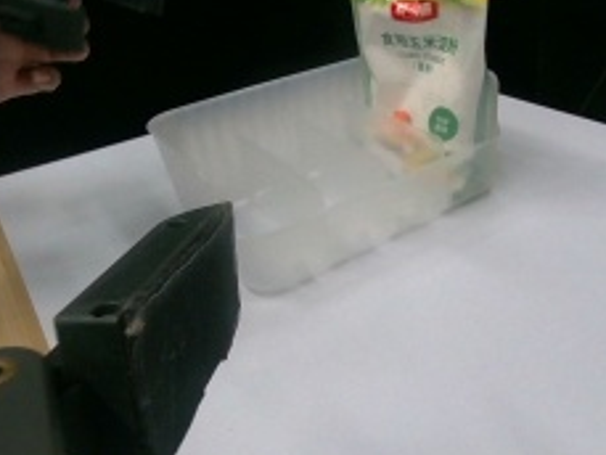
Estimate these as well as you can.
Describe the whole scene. A translucent plastic bin sits on a white surface with a printed packet standing in its right end. A dark gripper finger fills the lower left, and part of a hand shows at the upper left. The background is black.
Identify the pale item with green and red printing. It is a packaged food bag with Chinese writing on it.
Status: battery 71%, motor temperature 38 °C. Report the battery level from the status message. 71%
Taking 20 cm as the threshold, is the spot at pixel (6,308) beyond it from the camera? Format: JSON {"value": true}
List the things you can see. A translucent plastic bin, a packet with green and red printing, a white tabletop, dark gripper parts, part of a hand and a strip of tan material are in view.
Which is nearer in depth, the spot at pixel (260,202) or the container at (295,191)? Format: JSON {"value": "container at (295,191)"}
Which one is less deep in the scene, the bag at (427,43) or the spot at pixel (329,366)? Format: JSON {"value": "spot at pixel (329,366)"}
